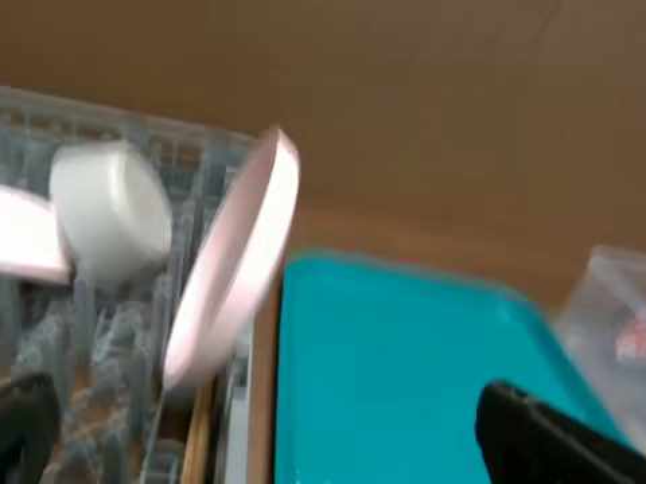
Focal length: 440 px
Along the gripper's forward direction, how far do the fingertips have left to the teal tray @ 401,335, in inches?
around 11.1 in
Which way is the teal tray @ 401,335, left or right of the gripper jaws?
right
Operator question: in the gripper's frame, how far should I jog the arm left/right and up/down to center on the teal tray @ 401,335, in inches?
right 5.2 in; down 8.0 in
